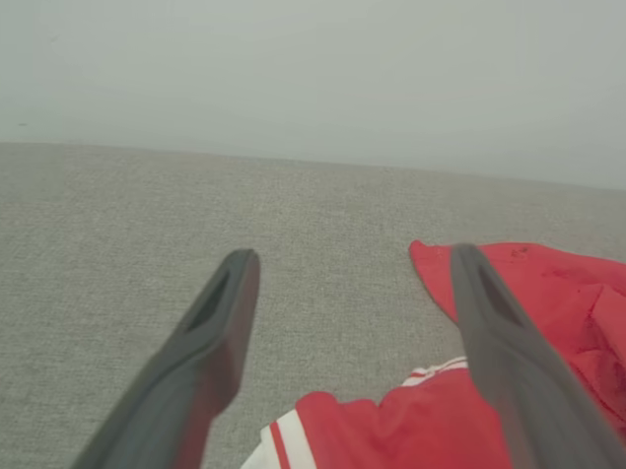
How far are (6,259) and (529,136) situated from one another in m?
0.579

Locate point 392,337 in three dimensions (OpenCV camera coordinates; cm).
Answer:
(4.6, 5.9, 27.2)

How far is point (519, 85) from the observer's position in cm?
57.4

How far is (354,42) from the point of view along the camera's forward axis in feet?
1.848

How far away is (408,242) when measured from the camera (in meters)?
0.346

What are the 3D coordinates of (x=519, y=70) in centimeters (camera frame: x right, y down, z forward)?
(25.4, -20.4, 56.3)

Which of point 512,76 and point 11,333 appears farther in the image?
point 512,76

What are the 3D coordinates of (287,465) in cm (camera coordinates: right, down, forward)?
(-1.0, 9.5, 20.1)

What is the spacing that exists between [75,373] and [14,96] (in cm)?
52.2

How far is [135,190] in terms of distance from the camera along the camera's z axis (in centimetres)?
40.2

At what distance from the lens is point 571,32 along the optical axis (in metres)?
0.532

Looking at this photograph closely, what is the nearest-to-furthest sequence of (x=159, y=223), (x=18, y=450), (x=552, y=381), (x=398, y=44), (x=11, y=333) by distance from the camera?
(x=552, y=381) < (x=18, y=450) < (x=11, y=333) < (x=159, y=223) < (x=398, y=44)

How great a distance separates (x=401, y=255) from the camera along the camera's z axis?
0.334 metres

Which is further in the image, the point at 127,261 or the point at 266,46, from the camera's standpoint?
the point at 266,46

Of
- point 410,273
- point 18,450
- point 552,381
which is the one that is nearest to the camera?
point 552,381

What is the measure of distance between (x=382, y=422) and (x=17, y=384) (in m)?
0.176

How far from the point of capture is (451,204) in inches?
15.79

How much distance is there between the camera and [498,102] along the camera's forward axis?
0.588 m

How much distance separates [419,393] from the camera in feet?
0.711

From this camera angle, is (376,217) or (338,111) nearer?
(376,217)

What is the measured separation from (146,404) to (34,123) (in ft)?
2.286

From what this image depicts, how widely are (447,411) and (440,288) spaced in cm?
10.7

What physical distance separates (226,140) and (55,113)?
0.214m
